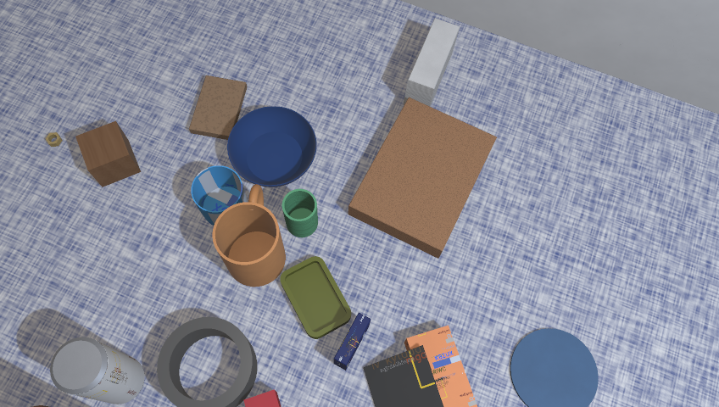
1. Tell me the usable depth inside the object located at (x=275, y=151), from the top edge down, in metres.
0.032
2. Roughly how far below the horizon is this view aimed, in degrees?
68
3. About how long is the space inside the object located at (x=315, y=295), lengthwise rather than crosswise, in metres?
0.077
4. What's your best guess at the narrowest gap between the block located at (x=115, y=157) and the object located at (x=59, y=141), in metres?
0.043
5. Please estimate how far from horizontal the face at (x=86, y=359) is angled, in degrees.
0
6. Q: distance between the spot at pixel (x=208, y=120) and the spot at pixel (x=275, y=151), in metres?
0.098
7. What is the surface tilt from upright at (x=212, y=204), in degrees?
90
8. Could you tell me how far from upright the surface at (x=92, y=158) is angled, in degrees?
90
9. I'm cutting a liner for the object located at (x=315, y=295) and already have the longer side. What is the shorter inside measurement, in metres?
0.046
